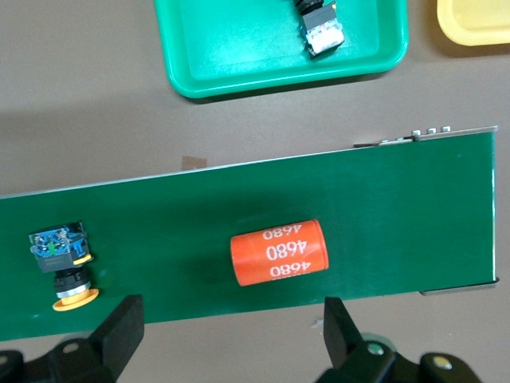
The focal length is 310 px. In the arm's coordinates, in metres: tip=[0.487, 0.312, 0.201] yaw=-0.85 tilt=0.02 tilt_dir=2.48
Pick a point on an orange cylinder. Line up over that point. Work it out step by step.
Orange cylinder: pixel (279, 252)
Going straight down, the gripper lands at: (245, 255)
Gap right in the image ≈ 0.027 m
Gap up in the image ≈ 0.002 m
Image right, in the arm's axes = (cos(yaw), sin(yaw)) = (cos(-0.85), sin(-0.85)) = (0.660, -0.751)
Image up, in the arm's axes = (-sin(yaw), cos(yaw)) = (0.751, 0.660)
Move = gap right × image right + gap up × image up = 0.027 × (0.660, -0.751) + 0.002 × (0.751, 0.660) = (0.019, -0.019) m
Goal = tip + move = (0.487, 0.312) + (0.019, -0.019) = (0.506, 0.293) m
Length of the move = √(0.019² + (-0.019)²) = 0.027 m
Lined up to begin with (within 0.02 m)? 0.027 ≥ 0.02, so no
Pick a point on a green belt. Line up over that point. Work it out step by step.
Green belt: pixel (398, 215)
Going straight down, the gripper lands at: (245, 255)
Gap right in the image ≈ 0.145 m
Gap up in the image ≈ 0.019 m
Image right, in the arm's axes = (cos(yaw), sin(yaw)) = (cos(-0.85), sin(-0.85)) = (0.660, -0.751)
Image up, in the arm's axes = (-sin(yaw), cos(yaw)) = (0.751, 0.660)
Move = gap right × image right + gap up × image up = 0.145 × (0.660, -0.751) + 0.019 × (0.751, 0.660) = (0.110, -0.096) m
Goal = tip + move = (0.487, 0.312) + (0.110, -0.096) = (0.597, 0.216) m
Length of the move = √(0.110² + (-0.096)²) = 0.146 m
Lined up to begin with (within 0.02 m)? 0.146 ≥ 0.02, so no
